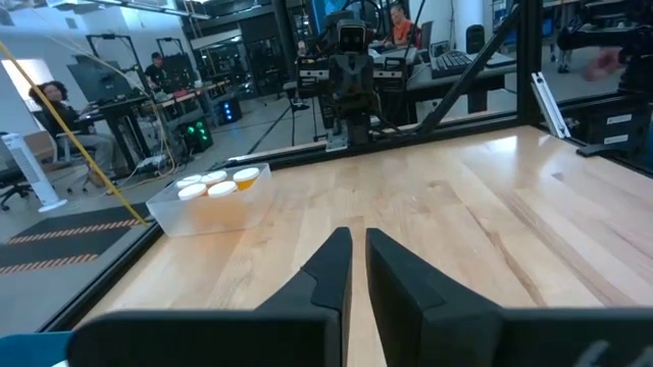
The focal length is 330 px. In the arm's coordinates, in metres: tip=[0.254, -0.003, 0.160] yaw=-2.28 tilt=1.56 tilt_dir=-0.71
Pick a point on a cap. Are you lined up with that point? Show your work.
Cap: at (225, 188)
Going straight down, the gripper lands: below the picture
Error right in the picture: about -0.194 m
Error up in the picture: about 0.387 m
Picture right, in the arm's axes = (cos(yaw), sin(yaw)) = (cos(-2.28), sin(-2.28)) = (-0.651, -0.759)
Picture up, in the arm's axes = (-sin(yaw), cos(yaw)) = (0.759, -0.651)
Move = error right * picture right + error up * picture up = -0.194 * (-0.651, -0.759) + 0.387 * (0.759, -0.651) = (0.420, -0.105) m
New position = tip + move = (0.254, -0.003) + (0.420, -0.105) = (0.674, -0.108) m
Distance to move = sqrt(0.420^2 + (-0.105)^2) = 0.433 m
Lined up (within 0.02 m)? 0.433 >= 0.02, so no
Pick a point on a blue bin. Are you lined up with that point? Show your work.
Blue bin: at (31, 350)
Going straight down, the gripper lands: below the picture
Error right in the picture: about -0.288 m
Error up in the picture: about 0.113 m
Picture right, in the arm's axes = (cos(yaw), sin(yaw)) = (cos(-2.28), sin(-2.28)) = (-0.651, -0.759)
Picture up, in the arm's axes = (-sin(yaw), cos(yaw)) = (0.759, -0.651)
Move = error right * picture right + error up * picture up = -0.288 * (-0.651, -0.759) + 0.113 * (0.759, -0.651) = (0.273, 0.145) m
New position = tip + move = (0.254, -0.003) + (0.273, 0.145) = (0.527, 0.142) m
Distance to move = sqrt(0.273^2 + 0.145^2) = 0.309 m
Lined up (within 0.02 m)? 0.309 >= 0.02, so no
